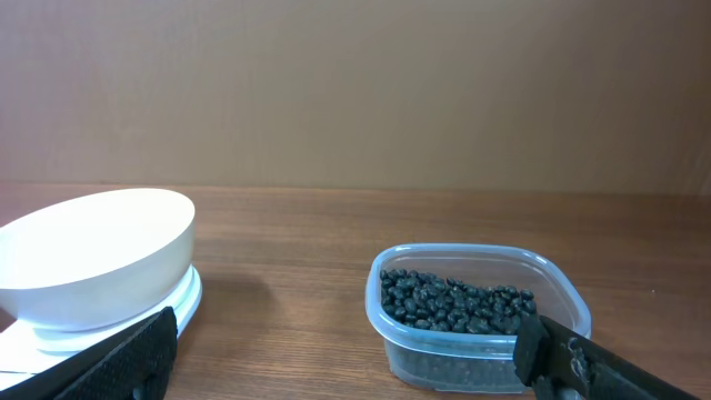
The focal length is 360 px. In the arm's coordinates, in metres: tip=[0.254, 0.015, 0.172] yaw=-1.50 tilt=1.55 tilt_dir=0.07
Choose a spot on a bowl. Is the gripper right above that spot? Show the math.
Bowl: pixel (97, 251)
Going straight down, the gripper lands: below the image
Error right in the image ≈ -0.270 m
Error up in the image ≈ 0.244 m
Image right, in the arm's axes = (cos(yaw), sin(yaw)) = (cos(-1.50), sin(-1.50)) = (0.071, -0.997)
Image up, in the arm's axes = (-sin(yaw), cos(yaw)) = (0.997, 0.071)
Move = error right × image right + error up × image up = -0.270 × (0.071, -0.997) + 0.244 × (0.997, 0.071) = (0.224, 0.287) m
Goal = tip + move = (0.254, 0.015) + (0.224, 0.287) = (0.478, 0.302) m
Distance to move = √(0.224² + 0.287²) = 0.364 m
Lined up (within 0.02 m)? 0.364 ≥ 0.02, so no
